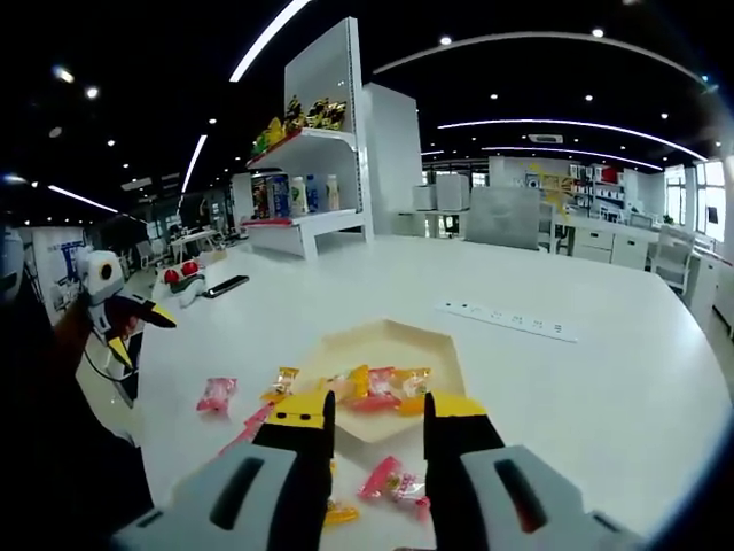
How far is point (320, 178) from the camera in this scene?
1158 mm

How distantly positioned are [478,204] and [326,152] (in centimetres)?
93.3

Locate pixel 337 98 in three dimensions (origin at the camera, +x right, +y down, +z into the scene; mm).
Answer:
(-203, -911, 980)

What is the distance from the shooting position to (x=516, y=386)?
24.8cm

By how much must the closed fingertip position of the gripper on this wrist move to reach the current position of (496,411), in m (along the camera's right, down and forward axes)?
(0.123, 0.098, 0.093)

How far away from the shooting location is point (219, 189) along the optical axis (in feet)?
18.464

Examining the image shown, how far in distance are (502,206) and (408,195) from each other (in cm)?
208.4

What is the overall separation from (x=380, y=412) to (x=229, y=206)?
7.418m

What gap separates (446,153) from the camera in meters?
5.439

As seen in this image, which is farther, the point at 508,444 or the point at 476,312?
the point at 476,312

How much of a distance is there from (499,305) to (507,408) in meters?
0.268

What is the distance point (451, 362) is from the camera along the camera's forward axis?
0.936 feet

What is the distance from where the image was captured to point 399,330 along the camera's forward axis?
36.6cm

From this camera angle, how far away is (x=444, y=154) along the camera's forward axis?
5398mm

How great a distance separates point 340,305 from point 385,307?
0.334ft

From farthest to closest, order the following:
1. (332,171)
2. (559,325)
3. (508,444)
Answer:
(332,171)
(559,325)
(508,444)

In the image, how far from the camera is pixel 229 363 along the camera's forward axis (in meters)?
0.333

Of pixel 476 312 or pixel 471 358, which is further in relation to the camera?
pixel 476 312

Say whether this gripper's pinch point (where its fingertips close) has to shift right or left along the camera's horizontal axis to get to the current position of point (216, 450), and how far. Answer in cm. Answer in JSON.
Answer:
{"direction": "left", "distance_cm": 19.4}

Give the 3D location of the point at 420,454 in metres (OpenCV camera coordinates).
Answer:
(0.042, 0.172, 0.187)

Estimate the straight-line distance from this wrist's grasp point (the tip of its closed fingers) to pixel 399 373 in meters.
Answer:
0.159

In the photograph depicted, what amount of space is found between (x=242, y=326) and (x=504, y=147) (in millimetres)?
7031

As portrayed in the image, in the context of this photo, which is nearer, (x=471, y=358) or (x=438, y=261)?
(x=471, y=358)

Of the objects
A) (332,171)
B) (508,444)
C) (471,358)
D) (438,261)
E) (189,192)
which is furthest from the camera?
(189,192)

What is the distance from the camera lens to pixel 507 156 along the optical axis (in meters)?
5.556

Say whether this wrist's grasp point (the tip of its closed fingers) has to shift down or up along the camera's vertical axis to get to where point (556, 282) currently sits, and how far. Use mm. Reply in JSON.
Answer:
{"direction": "up", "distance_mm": 39}

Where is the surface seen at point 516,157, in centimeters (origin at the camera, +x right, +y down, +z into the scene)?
(396.2, -338.7, 547.6)
